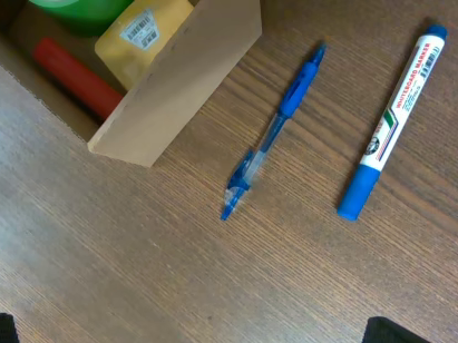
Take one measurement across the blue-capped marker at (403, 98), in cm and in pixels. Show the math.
Physical size ≈ 13.9 cm
Edges: (346, 217), (439, 26)
Apparent size = √((439 - 346)² + (217 - 26)²) = 212 px
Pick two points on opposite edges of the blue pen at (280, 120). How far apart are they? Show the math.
Physical size ≈ 13.5 cm
Edges: (223, 209), (324, 53)
Apparent size = √((324 - 223)² + (209 - 53)²) = 186 px
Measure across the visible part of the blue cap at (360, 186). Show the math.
Physical size ≈ 3.8 cm
Edges: (345, 218), (370, 167)
Apparent size = √((370 - 345)² + (218 - 167)²) = 57 px
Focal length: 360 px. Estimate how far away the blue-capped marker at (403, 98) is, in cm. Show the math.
Depth = focal length × physical size / apparent size = 360 × 13.9 / 212 = 23.6 cm
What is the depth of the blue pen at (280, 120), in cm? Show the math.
Depth = focal length × physical size / apparent size = 360 × 13.5 / 186 = 26.1 cm
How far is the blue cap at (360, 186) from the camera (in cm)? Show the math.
Depth = focal length × physical size / apparent size = 360 × 3.8 / 57 = 24.0 cm
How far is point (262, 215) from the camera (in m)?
0.274
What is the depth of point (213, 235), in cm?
28.2
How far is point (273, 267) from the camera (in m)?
0.272
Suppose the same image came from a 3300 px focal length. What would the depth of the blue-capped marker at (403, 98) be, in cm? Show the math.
Depth = focal length × physical size / apparent size = 3300 × 13.9 / 212 = 216.4 cm
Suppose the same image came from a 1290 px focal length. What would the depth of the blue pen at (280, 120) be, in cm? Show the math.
Depth = focal length × physical size / apparent size = 1290 × 13.5 / 186 = 93.6 cm
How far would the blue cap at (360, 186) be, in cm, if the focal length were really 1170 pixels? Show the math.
Depth = focal length × physical size / apparent size = 1170 × 3.8 / 57 = 78.0 cm
